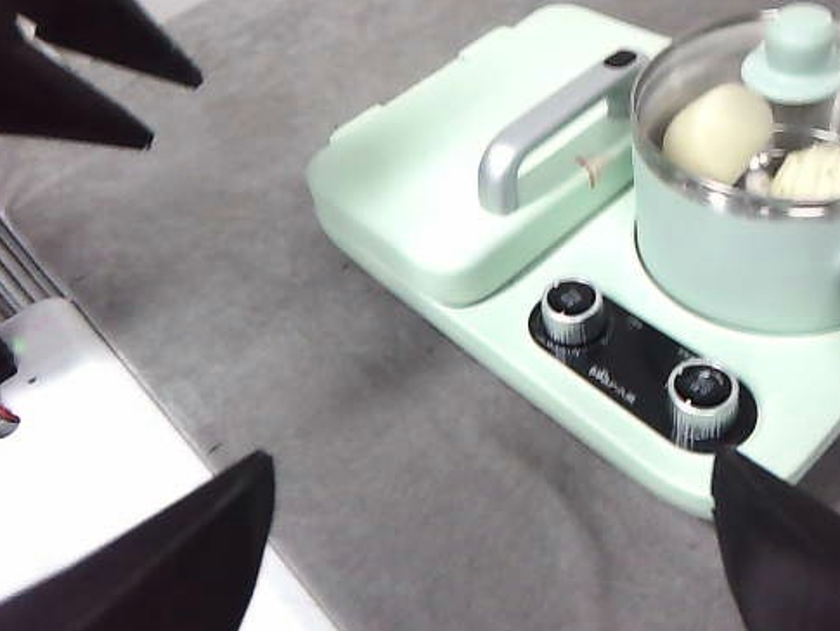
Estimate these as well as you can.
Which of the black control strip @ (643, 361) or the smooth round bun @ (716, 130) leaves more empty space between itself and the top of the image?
the black control strip
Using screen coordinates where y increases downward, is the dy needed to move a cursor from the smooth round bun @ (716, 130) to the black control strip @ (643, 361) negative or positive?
positive
